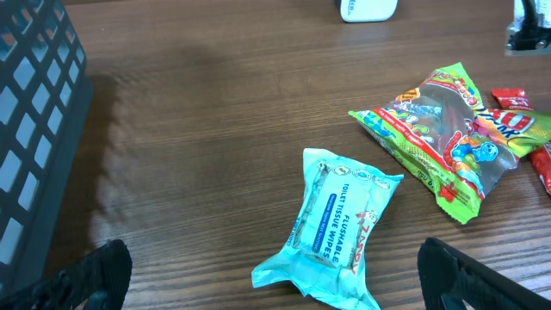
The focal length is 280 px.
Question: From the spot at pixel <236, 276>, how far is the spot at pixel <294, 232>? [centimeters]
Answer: 6.1 centimetres.

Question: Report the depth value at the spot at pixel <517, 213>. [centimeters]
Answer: 23.3 centimetres.

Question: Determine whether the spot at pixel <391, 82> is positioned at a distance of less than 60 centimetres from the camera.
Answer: Yes.

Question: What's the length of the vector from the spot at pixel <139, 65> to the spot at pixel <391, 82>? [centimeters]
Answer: 33.4 centimetres.

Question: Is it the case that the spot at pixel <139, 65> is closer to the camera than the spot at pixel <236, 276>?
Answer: No.

